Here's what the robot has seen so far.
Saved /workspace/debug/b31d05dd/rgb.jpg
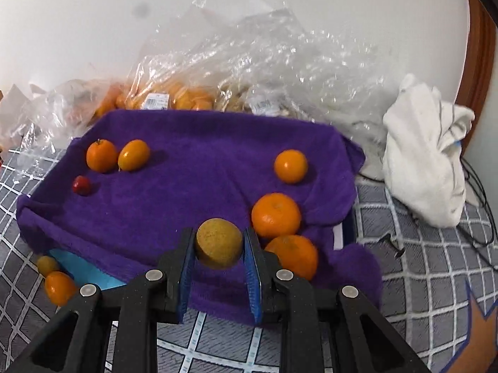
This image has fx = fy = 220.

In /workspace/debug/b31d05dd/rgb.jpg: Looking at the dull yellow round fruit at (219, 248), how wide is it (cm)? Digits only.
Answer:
2.5
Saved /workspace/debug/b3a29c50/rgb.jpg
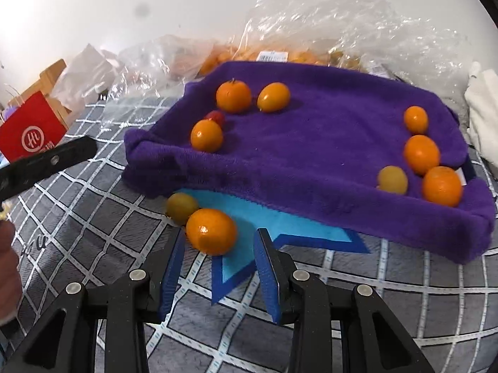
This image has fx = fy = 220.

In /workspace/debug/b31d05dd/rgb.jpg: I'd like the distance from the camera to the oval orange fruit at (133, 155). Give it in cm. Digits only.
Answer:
23.6
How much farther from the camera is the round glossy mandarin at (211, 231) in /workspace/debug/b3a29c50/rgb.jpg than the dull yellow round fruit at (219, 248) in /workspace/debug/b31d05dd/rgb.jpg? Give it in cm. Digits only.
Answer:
3.0
